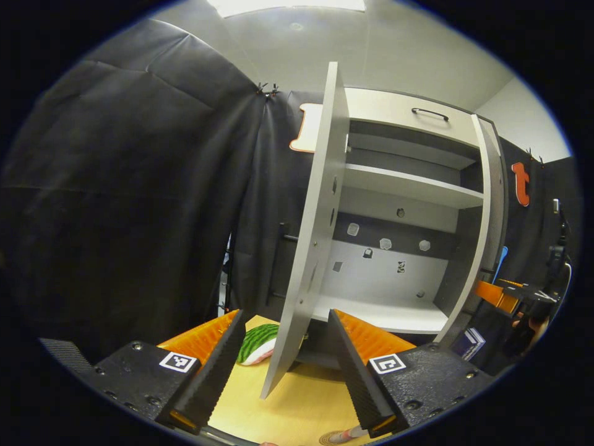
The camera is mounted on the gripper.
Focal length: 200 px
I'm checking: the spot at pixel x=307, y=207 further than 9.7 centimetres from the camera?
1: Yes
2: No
1
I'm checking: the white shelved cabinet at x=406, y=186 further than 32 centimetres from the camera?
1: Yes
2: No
1
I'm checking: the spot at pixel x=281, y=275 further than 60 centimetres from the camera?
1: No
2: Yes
2
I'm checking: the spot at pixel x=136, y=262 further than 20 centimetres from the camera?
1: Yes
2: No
1
